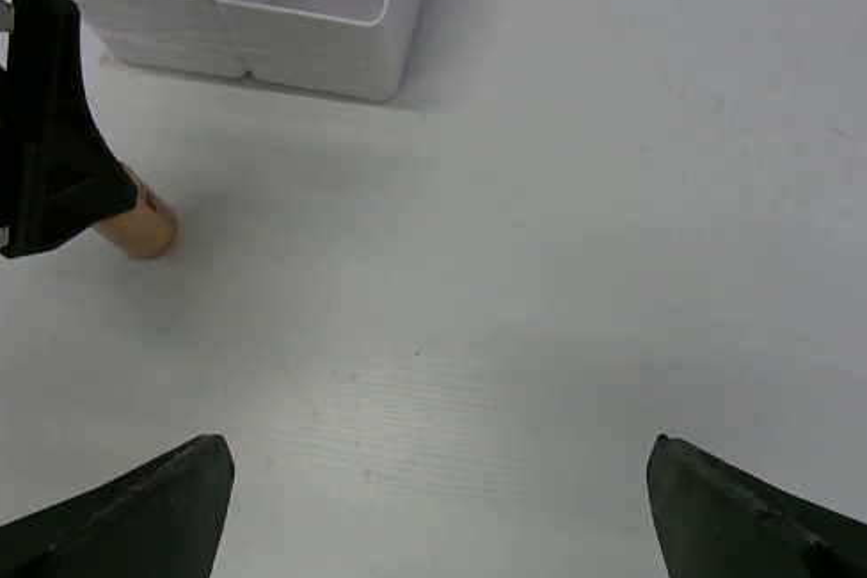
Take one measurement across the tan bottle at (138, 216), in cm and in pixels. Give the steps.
Physical size ≈ 3.4 cm
Endpoints: (112, 243), (157, 198)
Size in the image = √((157 - 112)² + (243 - 198)²) = 64 px
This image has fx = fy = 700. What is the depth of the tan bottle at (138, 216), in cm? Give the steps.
Distance from the camera = focal length · physical size / size in the image = 700 · 3.4 / 64 = 37.2 cm
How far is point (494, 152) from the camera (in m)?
0.398
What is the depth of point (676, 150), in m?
0.390
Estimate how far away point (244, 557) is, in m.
0.356
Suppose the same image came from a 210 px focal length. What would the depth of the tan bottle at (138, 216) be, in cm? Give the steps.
Distance from the camera = focal length · physical size / size in the image = 210 · 3.4 / 64 = 11.2 cm
